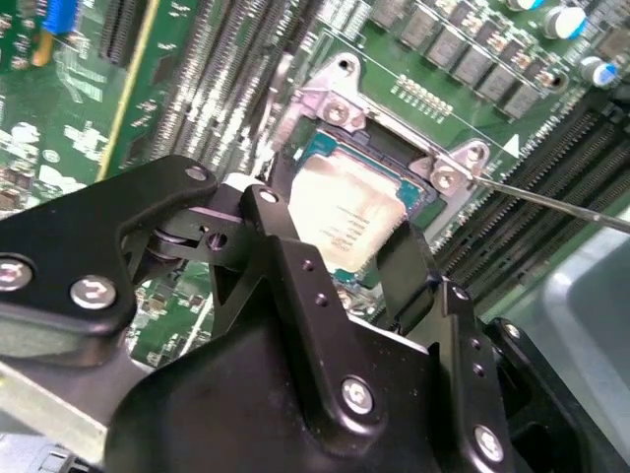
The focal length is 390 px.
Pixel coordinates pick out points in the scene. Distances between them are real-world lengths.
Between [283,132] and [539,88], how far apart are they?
0.088 meters

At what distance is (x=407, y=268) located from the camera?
138 millimetres

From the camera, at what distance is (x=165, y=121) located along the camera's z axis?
14.0 cm

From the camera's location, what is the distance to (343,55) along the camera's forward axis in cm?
12.7

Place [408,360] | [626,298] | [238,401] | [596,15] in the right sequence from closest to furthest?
[238,401]
[408,360]
[596,15]
[626,298]

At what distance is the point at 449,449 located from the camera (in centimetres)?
6.9

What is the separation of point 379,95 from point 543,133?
0.060 metres

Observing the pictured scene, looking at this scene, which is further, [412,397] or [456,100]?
[456,100]

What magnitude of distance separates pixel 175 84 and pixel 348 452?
0.124m

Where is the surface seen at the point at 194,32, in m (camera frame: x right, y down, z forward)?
(-0.039, -0.065, 0.125)

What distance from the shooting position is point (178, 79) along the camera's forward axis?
0.133 metres

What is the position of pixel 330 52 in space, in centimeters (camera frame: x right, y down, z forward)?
(0.5, -5.9, 12.7)

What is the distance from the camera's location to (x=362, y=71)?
12.9cm

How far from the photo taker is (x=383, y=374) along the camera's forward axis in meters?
0.081

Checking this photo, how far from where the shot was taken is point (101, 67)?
13.5cm

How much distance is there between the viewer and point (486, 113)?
0.439 feet

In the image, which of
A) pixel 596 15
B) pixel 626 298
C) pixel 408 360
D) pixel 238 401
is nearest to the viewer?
pixel 238 401

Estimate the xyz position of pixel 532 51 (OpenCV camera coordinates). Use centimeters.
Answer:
(6.9, -5.8, 12.3)

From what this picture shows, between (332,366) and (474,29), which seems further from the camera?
(474,29)

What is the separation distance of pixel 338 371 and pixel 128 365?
1.42 inches

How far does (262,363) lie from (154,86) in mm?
94

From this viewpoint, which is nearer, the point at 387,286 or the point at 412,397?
the point at 412,397
